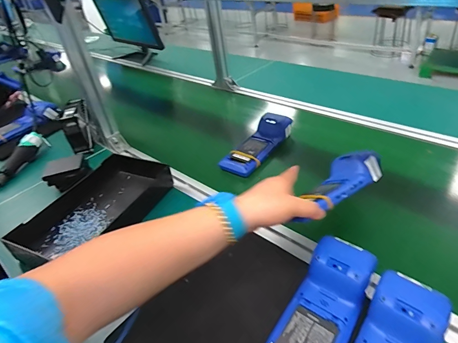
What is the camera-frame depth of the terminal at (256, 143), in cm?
75.8
